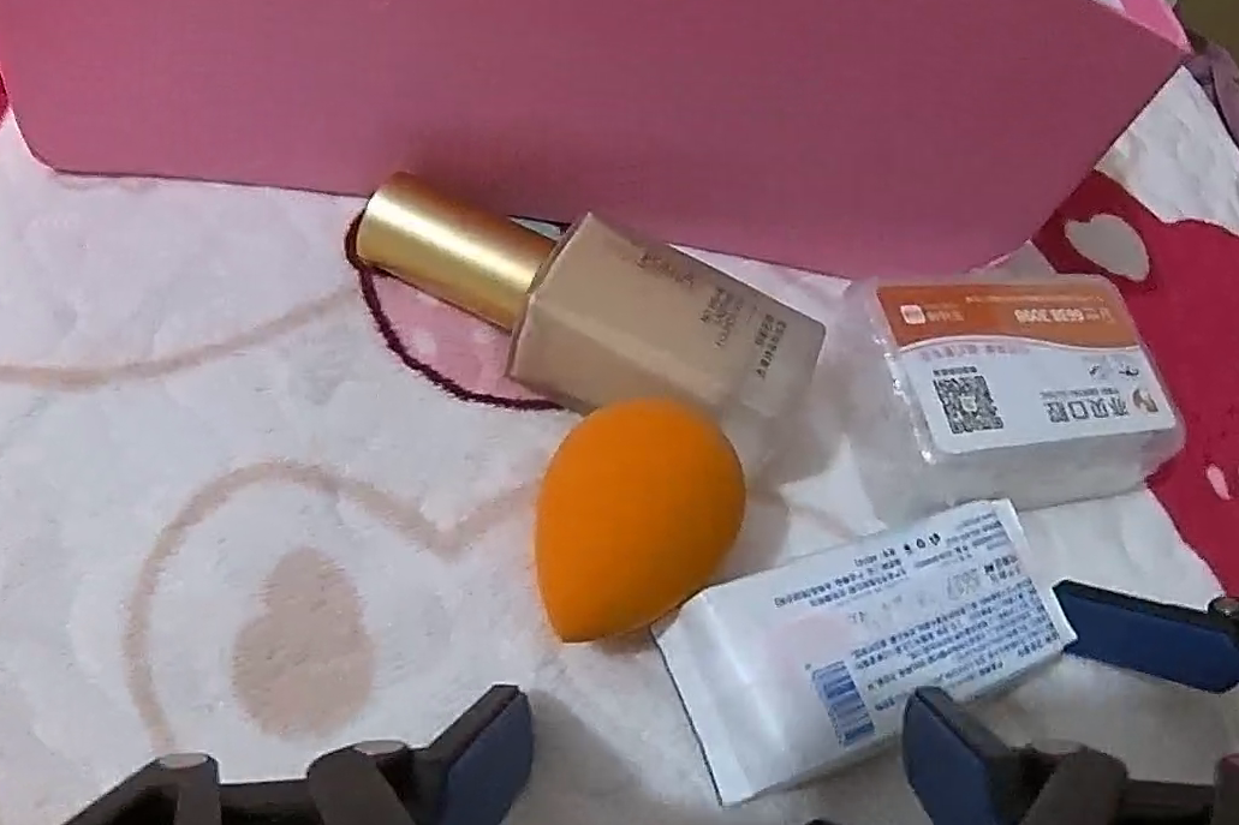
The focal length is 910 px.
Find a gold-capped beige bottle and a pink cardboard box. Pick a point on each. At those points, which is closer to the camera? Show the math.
Gold-capped beige bottle: pixel (606, 315), depth ≈ 18.6 cm
Pink cardboard box: pixel (812, 11), depth ≈ 16.4 cm
Depths: 16.4 < 18.6
Answer: pink cardboard box
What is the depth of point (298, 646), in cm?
15.6
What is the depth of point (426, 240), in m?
0.191
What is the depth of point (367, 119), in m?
0.186
